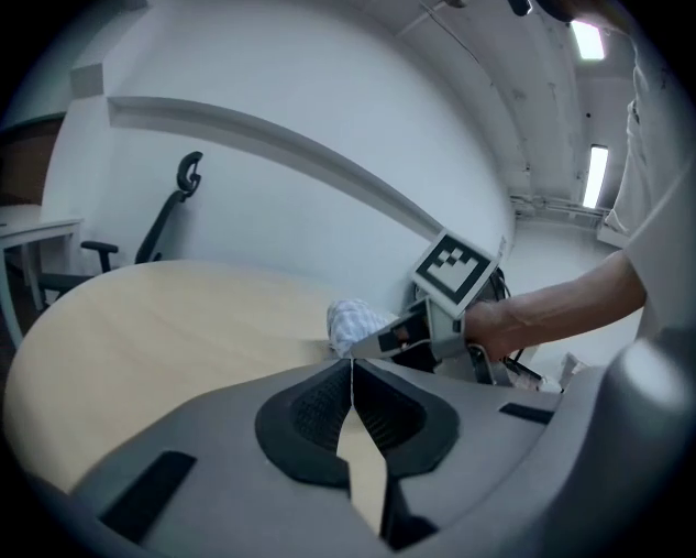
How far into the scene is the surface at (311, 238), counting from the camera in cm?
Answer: Close to 108.6 centimeters.
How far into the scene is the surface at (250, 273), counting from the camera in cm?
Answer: Close to 61.3 centimeters.
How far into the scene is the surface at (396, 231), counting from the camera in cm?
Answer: Close to 139.2 centimeters.
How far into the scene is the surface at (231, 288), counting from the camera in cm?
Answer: Close to 42.6 centimeters.
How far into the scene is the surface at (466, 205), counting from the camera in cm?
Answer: Close to 156.1 centimeters.
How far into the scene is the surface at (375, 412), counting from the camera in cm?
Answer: Close to 7.9 centimeters.
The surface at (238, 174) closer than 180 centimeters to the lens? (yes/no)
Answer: Yes
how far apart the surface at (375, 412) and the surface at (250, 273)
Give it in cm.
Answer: Best guess: 67.8 centimeters.
